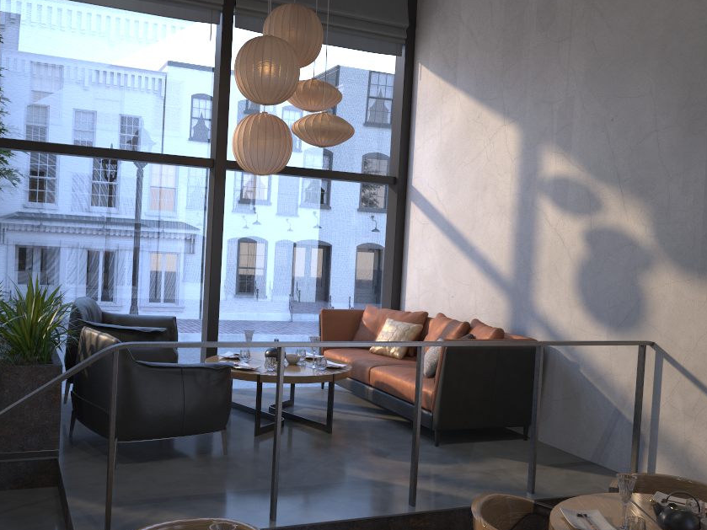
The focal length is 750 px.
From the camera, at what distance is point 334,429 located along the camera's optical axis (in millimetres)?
5400

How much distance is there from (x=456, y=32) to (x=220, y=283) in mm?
3042

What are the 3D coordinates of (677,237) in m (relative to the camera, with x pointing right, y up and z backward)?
(1.88, 0.16, -4.40)

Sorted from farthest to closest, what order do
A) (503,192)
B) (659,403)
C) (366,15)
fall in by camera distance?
1. (366,15)
2. (503,192)
3. (659,403)

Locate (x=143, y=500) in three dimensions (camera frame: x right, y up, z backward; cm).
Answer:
(-105, -118, -370)

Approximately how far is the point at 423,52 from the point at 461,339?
326cm

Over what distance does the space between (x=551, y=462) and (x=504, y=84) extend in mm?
2927

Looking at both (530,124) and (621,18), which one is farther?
(530,124)

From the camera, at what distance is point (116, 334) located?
5366 mm

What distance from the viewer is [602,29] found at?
16.5ft

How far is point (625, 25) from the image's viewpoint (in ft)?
15.9

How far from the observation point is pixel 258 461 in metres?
4.49

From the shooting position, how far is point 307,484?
13.5 ft

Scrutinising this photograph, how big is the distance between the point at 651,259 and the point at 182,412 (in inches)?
116

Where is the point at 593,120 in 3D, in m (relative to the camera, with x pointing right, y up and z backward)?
(1.61, 0.96, -5.06)

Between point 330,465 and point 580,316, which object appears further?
point 580,316

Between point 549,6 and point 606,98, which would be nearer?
point 606,98

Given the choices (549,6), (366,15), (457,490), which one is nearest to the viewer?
(457,490)

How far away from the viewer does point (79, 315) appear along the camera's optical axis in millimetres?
5381

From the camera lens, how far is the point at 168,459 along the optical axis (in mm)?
4414

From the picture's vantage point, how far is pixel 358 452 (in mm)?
4830

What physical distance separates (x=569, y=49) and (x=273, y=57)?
207 centimetres

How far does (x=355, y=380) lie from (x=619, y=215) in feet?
8.34
